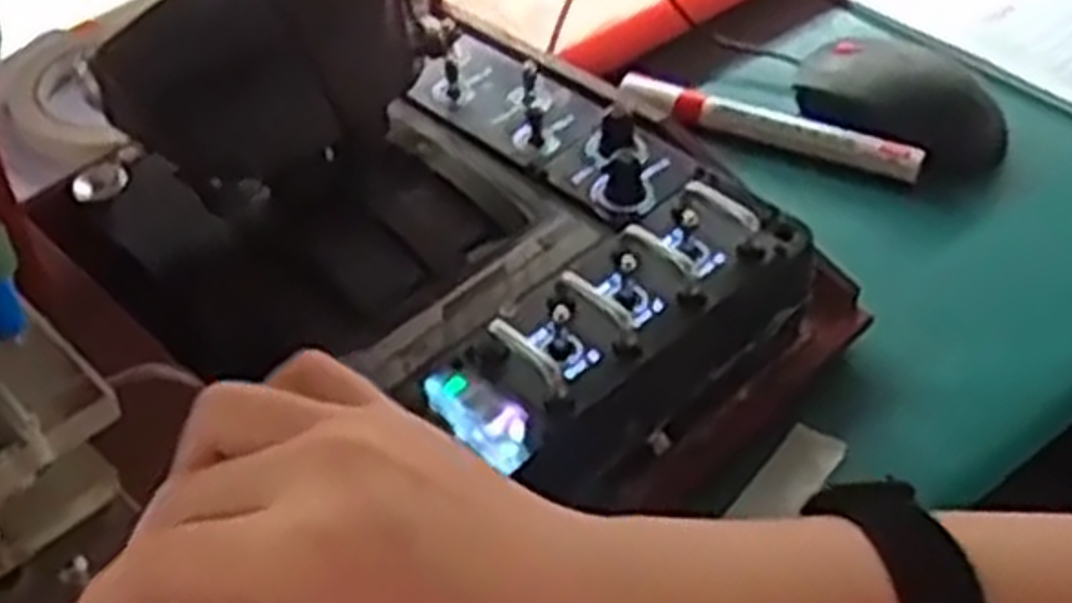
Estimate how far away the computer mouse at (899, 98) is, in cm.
59.3
